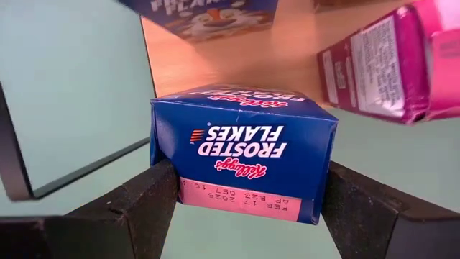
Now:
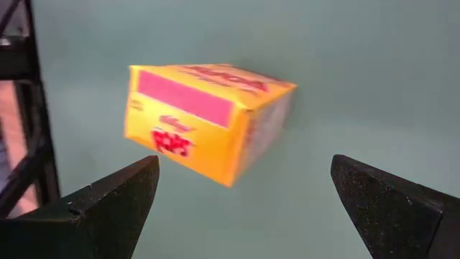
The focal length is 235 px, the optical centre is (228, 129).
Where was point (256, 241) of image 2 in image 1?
out of view
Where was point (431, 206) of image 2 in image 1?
on the gripper
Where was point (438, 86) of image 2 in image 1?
[225, 219]
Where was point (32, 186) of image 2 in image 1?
out of view
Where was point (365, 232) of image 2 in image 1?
on the gripper
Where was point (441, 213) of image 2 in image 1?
on the gripper
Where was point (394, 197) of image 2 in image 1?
on the gripper
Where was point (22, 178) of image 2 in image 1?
out of view
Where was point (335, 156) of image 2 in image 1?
on the gripper
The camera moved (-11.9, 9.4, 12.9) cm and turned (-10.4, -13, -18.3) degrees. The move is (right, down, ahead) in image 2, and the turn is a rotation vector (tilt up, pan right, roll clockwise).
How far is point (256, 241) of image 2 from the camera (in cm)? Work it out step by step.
In image 1: out of view, so can't triangulate
Depth ≈ 27.4 cm
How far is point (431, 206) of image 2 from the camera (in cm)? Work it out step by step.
In image 1: it moves with the camera, so can't triangulate
Depth ≈ 6.2 cm
